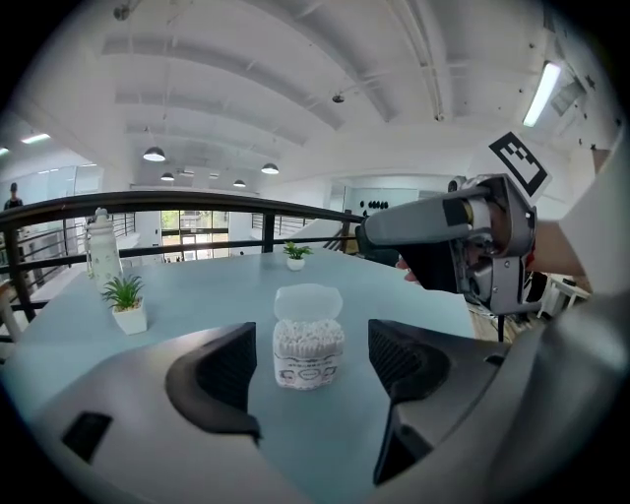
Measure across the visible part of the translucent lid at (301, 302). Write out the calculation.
Actual span ≈ 7.2 cm
Edge pixels: (275, 302), (342, 302)
Span in pixels = 342 - 275 = 67 px
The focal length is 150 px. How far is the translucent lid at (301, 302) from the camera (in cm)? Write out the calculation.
Distance = focal length · actual span / span in pixels = 150 · 7.2 / 67 = 16.1 cm
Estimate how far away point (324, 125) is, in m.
3.44
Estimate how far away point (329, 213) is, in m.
1.13
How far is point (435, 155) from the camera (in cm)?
224.9
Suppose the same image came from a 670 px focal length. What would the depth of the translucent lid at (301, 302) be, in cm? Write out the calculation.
Distance = focal length · actual span / span in pixels = 670 · 7.2 / 67 = 72.0 cm
